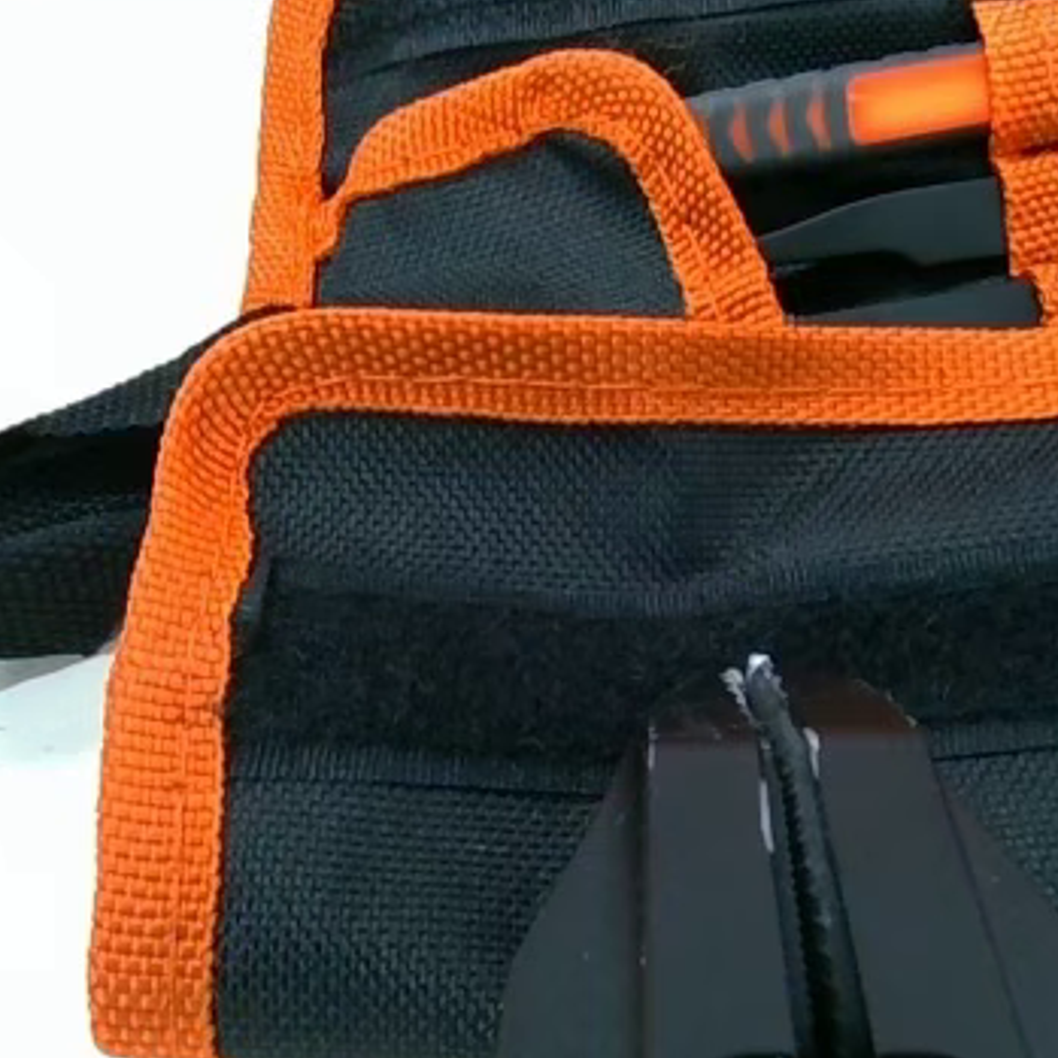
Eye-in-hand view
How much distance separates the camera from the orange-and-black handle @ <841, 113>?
Roughly 0.131 metres.
